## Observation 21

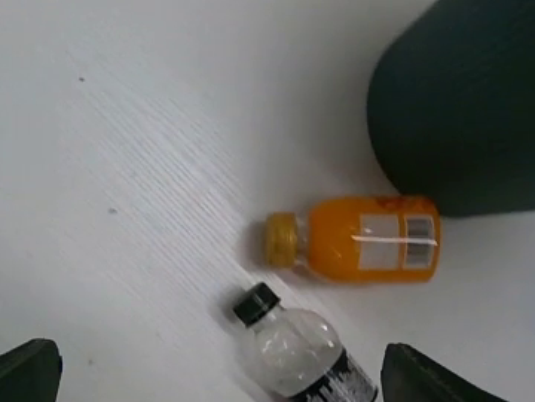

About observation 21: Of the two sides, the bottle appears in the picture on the right.
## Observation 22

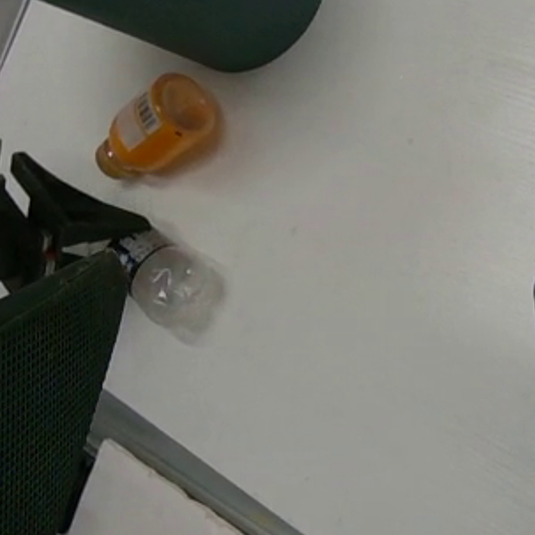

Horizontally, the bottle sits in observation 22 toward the left.
